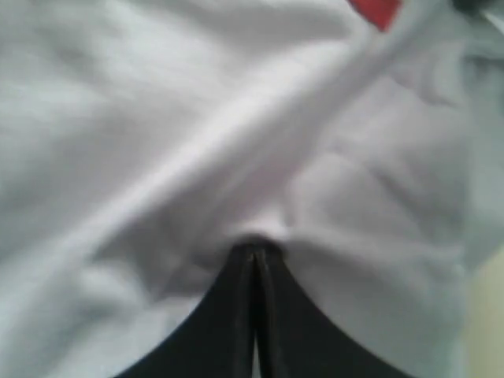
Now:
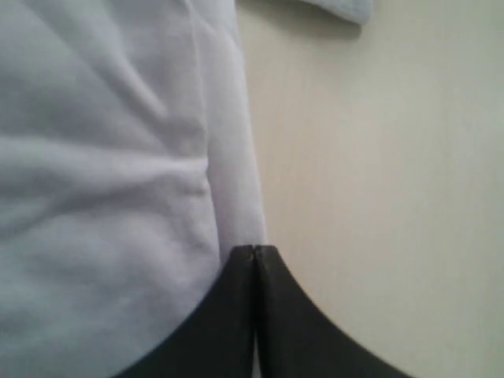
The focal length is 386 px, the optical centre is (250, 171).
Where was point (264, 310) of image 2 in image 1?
on the gripper
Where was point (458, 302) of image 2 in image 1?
out of view
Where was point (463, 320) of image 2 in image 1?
out of view
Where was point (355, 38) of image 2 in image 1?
out of view
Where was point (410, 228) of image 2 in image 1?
out of view
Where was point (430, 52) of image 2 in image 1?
out of view
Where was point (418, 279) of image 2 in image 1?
out of view
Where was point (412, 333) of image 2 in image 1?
out of view
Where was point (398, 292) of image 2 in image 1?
out of view
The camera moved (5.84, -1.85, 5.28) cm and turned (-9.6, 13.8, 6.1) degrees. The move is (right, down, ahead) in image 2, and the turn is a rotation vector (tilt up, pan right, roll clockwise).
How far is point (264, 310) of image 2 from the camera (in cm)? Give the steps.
Same point in image 1: it moves with the camera, so can't triangulate
Depth by eye ≈ 8.4 cm
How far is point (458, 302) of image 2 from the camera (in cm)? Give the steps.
Same point in image 1: out of view, so can't triangulate
Depth by eye ≈ 18.6 cm
